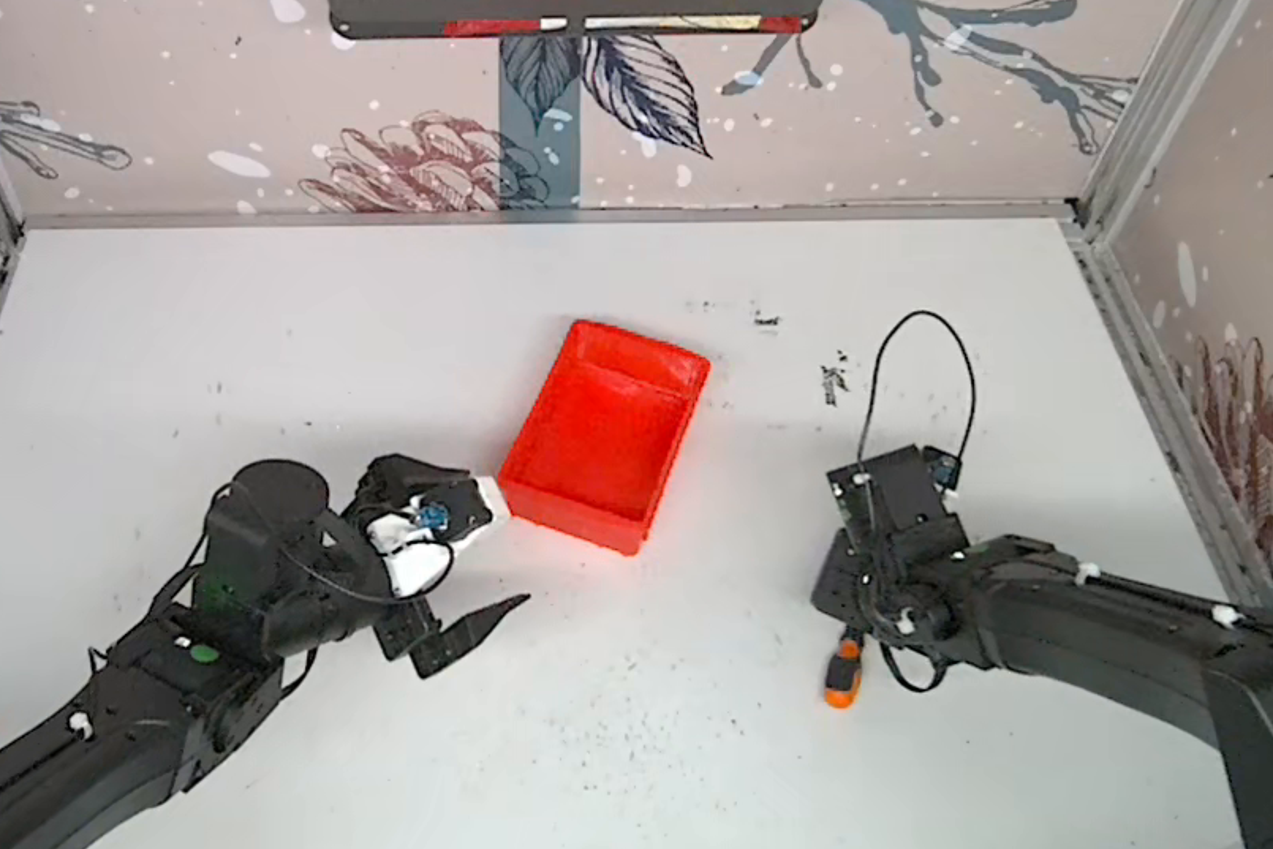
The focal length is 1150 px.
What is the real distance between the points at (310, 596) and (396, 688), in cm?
25.4
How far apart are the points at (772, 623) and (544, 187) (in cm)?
53.1
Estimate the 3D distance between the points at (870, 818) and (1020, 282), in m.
0.600
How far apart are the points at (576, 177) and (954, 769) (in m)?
0.677
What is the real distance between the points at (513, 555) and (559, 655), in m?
0.092
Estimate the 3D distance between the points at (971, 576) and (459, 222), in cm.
74.0
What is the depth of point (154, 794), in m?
0.576
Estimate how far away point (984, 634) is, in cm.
65.8
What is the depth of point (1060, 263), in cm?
120.3
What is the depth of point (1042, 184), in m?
1.249
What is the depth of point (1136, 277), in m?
1.231
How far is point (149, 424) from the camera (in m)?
1.065
